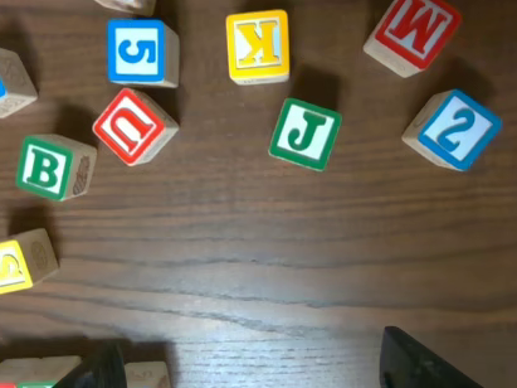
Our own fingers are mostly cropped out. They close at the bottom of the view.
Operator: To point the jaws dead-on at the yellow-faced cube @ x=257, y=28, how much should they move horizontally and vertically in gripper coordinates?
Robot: right 0.3 inches, up 2.9 inches
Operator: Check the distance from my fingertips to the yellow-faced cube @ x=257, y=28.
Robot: 6.5 inches
